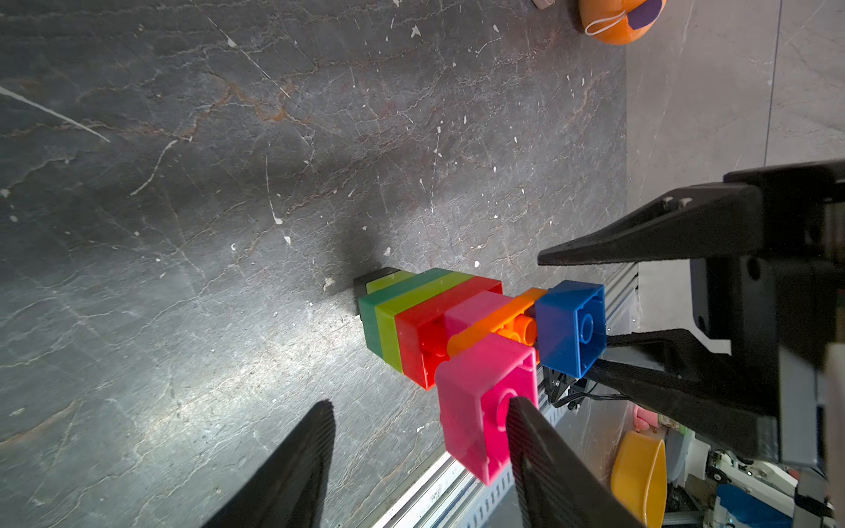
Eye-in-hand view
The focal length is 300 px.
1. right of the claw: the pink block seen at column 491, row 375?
Yes.
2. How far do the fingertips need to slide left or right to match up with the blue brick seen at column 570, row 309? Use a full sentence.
The left/right gap between the gripper fingers and the blue brick seen at column 570, row 309 measures 6.3 centimetres right.
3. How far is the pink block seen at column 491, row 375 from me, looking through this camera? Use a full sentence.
The camera sees the pink block seen at column 491, row 375 at a depth of 9.3 centimetres.
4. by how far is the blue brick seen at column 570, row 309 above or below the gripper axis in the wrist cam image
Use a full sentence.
In the eye-in-hand camera, the up/down gap between the gripper's aim and the blue brick seen at column 570, row 309 is 1.1 centimetres up.
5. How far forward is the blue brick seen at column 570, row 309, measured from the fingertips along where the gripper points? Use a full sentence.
The remaining forward travel before the fingers are even with the blue brick seen at column 570, row 309 is 4.0 centimetres.
